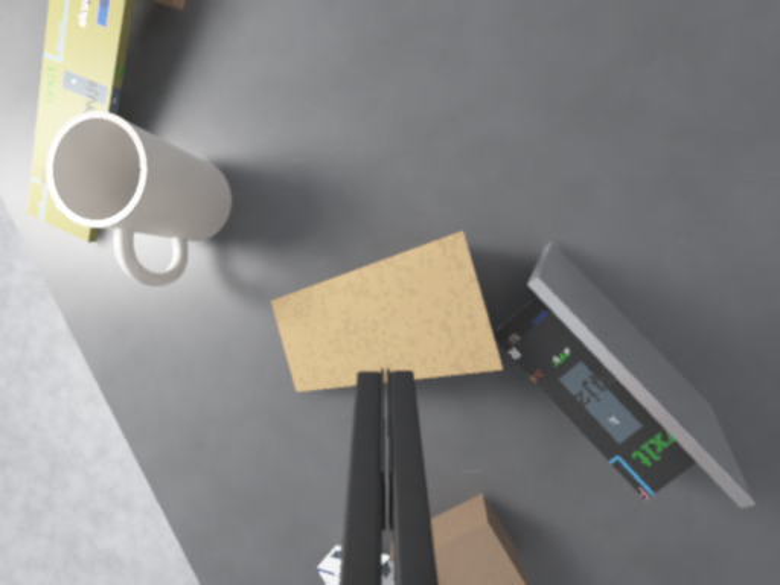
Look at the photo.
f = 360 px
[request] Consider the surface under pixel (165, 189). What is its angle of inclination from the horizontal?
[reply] About 90°.
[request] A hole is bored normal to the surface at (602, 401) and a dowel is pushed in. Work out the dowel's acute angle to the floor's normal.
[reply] About 0°.
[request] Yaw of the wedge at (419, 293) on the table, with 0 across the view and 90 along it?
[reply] About 16°.
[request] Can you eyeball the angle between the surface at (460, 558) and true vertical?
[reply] About 90°.
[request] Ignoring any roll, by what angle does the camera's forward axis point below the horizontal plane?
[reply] About 81°.
